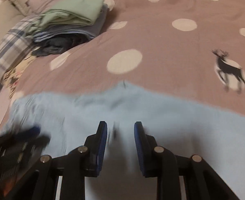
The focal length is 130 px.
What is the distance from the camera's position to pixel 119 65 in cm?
23.5

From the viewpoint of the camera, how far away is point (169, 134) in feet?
0.436

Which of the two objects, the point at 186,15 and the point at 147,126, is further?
the point at 186,15

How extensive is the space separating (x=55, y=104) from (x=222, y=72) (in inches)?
12.04

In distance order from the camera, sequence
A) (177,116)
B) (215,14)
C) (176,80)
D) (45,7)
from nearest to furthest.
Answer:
(177,116), (176,80), (215,14), (45,7)

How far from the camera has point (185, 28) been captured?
0.785ft

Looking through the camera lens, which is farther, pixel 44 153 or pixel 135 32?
pixel 135 32

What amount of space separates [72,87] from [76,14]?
0.563 ft

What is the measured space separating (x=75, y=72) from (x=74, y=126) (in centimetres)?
13.9

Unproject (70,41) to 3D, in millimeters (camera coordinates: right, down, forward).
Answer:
(-145, -159, 302)

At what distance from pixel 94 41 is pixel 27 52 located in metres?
0.418

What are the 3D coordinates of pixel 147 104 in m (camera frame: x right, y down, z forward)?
(0.032, 0.006, 0.160)

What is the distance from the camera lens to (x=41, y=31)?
0.260m

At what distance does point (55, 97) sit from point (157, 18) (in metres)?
0.324

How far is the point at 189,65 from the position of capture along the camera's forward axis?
18.9 centimetres

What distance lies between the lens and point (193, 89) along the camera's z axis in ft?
0.548

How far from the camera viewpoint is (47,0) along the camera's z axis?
1.614 feet

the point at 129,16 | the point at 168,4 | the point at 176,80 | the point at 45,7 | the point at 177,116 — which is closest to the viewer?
the point at 177,116

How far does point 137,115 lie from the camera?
6.12 inches

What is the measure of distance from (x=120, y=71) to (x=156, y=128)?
0.126 meters

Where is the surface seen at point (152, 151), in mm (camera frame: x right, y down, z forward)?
(21, 37, 82)

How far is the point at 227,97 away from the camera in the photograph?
13.9 cm

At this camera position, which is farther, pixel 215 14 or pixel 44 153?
pixel 215 14
